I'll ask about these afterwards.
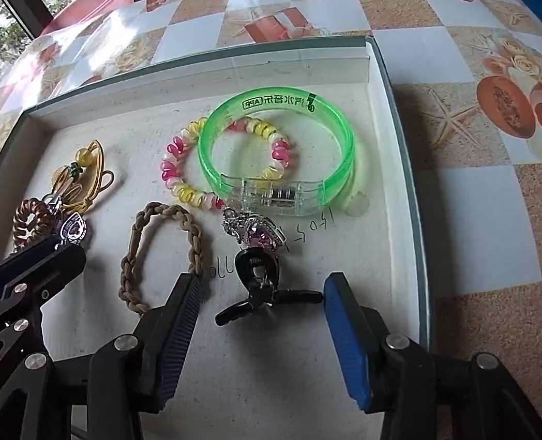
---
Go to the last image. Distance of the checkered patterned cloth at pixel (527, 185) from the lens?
approximately 131 millimeters
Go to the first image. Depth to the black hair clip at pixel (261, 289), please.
approximately 122 millimeters
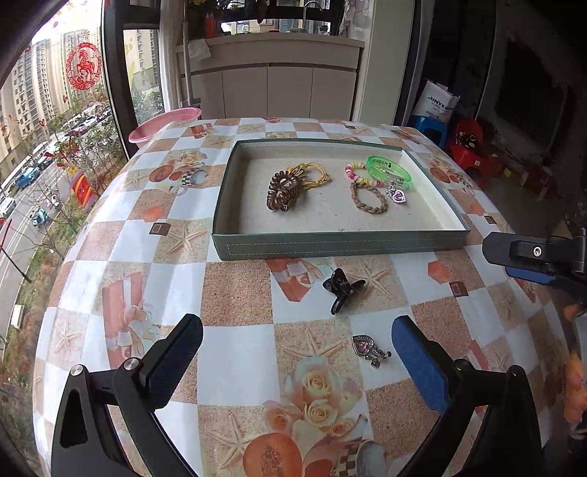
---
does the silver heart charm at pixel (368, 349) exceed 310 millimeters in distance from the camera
no
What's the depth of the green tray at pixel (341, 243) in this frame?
approximately 209 millimeters
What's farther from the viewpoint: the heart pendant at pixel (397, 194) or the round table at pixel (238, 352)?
the heart pendant
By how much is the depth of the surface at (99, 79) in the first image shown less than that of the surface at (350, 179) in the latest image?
56 millimeters
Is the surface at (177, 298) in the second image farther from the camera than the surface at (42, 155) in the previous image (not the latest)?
no
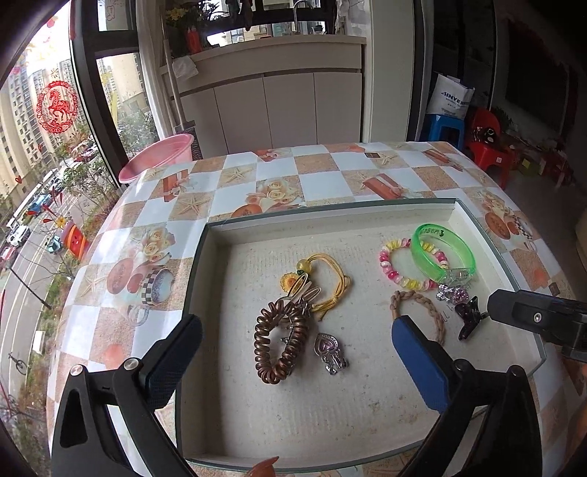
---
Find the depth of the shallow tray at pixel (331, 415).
approximately 126 millimeters
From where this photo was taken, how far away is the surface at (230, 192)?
approximately 312 millimeters
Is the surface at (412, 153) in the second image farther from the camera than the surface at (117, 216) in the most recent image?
yes
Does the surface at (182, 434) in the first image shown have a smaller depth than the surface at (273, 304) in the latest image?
yes
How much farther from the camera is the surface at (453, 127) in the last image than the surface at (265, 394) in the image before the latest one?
966 millimeters
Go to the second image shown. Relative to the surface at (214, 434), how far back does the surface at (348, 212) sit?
approximately 149 millimeters
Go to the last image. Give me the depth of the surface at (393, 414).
approximately 119 millimeters
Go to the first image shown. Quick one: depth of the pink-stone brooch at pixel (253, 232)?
approximately 137 millimeters
